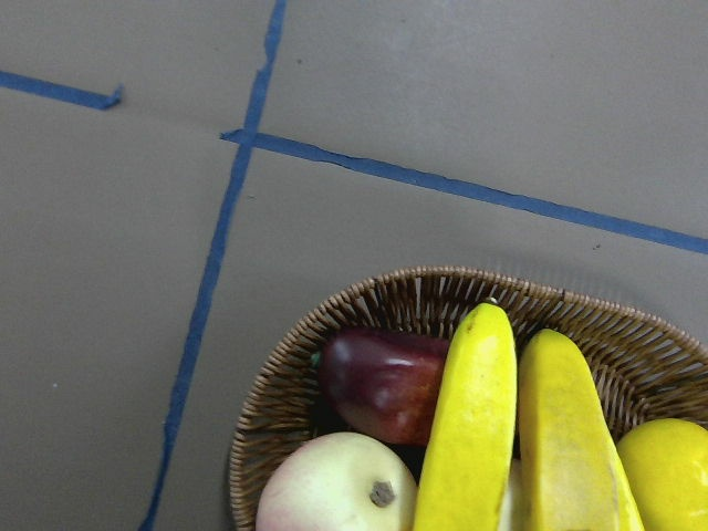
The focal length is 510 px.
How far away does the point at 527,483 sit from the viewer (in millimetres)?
243

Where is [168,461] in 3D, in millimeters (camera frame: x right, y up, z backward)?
(-118, -125, -324)

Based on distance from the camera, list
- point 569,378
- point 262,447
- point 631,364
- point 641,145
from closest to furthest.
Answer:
point 569,378 < point 262,447 < point 631,364 < point 641,145

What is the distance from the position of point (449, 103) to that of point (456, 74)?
20mm

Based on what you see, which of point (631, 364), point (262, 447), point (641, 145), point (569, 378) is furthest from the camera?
point (641, 145)

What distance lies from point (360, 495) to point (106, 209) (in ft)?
0.763

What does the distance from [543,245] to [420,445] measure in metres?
0.156

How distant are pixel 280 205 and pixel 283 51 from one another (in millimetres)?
102

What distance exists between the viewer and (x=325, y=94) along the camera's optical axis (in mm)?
336

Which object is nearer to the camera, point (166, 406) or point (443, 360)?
point (443, 360)

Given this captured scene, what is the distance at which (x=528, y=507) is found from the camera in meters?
0.237

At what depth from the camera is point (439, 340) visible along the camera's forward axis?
0.952 ft

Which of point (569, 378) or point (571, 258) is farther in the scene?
point (571, 258)

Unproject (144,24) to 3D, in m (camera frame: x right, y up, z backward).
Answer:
(-0.138, 0.156, -0.333)

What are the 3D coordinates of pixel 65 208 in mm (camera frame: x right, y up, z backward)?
(-185, 35, -327)

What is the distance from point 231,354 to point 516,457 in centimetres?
17.9

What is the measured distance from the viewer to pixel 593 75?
345 millimetres

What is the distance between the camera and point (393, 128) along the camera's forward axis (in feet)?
1.106

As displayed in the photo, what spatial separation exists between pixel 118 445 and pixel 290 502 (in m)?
0.140

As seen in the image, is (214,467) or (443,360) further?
(214,467)

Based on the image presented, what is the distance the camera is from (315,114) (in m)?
0.335

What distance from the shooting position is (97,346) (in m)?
0.325

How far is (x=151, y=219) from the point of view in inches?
12.94
